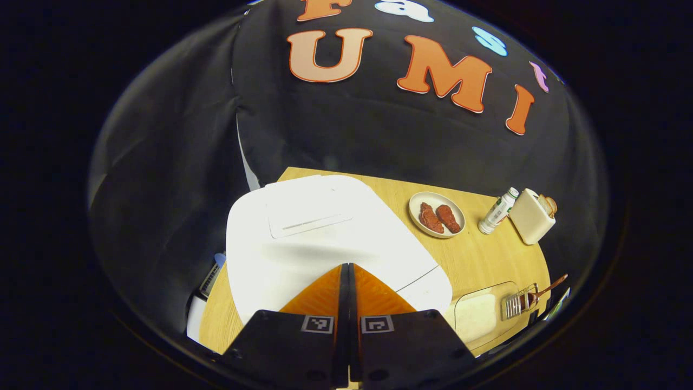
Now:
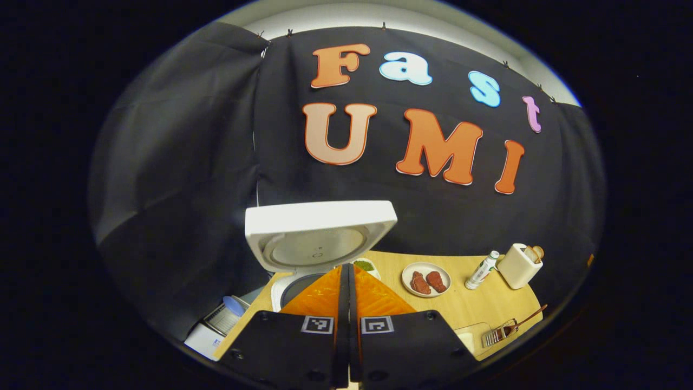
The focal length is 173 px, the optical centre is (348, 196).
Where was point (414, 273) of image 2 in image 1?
[423, 204]
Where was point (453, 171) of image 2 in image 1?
[462, 96]
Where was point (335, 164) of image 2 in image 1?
[325, 82]
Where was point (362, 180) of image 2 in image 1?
[357, 96]
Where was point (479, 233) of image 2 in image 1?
[491, 168]
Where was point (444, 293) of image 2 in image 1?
[458, 235]
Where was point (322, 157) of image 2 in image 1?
[310, 77]
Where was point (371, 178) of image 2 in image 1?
[367, 94]
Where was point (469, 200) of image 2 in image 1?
[480, 130]
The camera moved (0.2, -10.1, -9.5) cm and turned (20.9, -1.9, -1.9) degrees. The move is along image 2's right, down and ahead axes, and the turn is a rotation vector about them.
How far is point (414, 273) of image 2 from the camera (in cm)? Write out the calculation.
Same point in image 1: (423, 204)
Lens distortion: too large to triangulate
Depth by eye ≈ 54.7 cm
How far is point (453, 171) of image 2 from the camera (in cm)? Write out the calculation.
Same point in image 1: (462, 96)
Lens distortion: too large to triangulate
Depth by eye ≈ 60.3 cm
